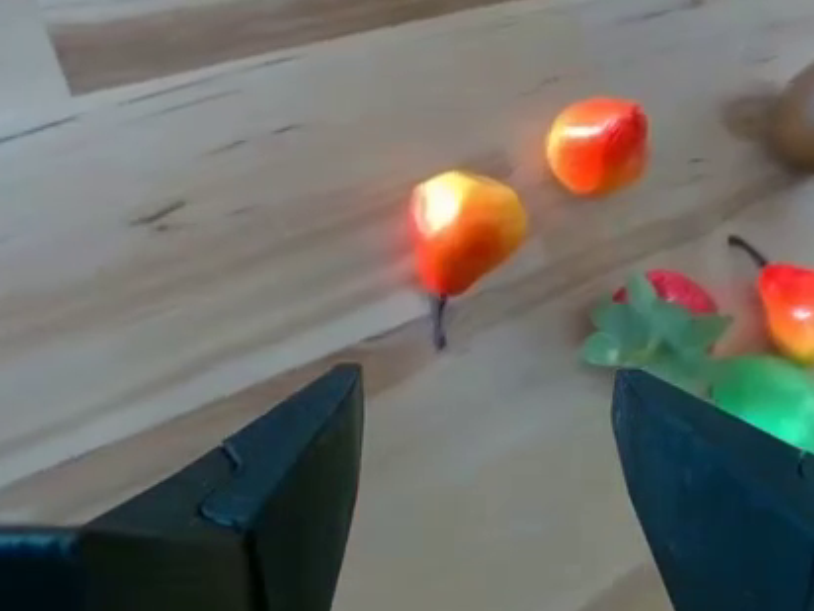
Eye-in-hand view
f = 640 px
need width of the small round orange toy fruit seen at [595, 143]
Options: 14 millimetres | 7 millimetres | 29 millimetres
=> 29 millimetres
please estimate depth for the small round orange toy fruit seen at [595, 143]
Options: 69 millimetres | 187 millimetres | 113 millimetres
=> 187 millimetres
